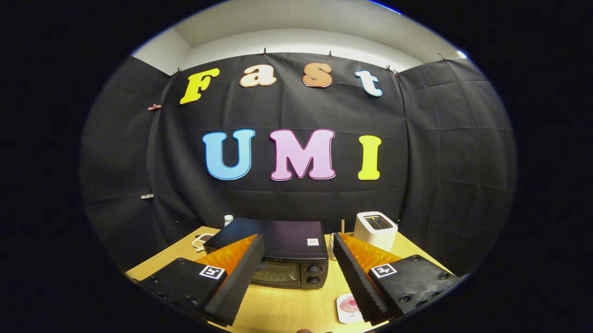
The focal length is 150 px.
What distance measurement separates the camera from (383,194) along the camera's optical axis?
90.1cm

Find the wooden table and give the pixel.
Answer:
[282, 307]

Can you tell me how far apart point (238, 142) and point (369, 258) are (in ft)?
2.804

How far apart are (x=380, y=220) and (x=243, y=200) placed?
0.710m

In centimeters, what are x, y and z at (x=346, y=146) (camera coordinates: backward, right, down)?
(-86.2, 27.6, -17.6)

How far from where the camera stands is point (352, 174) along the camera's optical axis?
2.851ft

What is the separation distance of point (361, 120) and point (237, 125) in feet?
2.513

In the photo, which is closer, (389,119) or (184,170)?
(184,170)

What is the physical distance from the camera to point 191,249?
0.464m

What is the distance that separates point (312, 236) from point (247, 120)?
0.761 m

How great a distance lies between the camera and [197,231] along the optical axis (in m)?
0.666

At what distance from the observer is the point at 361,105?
0.871 m

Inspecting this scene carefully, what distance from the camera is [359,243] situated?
0.114 metres

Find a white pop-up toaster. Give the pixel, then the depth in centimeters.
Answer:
(376, 229), 46.1 centimeters

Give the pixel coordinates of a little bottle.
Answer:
(228, 219)

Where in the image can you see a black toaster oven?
(278,245)

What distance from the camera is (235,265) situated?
0.266 ft

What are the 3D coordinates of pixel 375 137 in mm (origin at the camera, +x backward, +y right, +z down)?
(-881, 489, -262)

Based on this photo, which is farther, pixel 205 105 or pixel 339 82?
pixel 339 82

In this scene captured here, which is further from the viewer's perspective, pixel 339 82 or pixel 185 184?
pixel 339 82

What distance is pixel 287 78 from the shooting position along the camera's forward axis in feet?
2.607
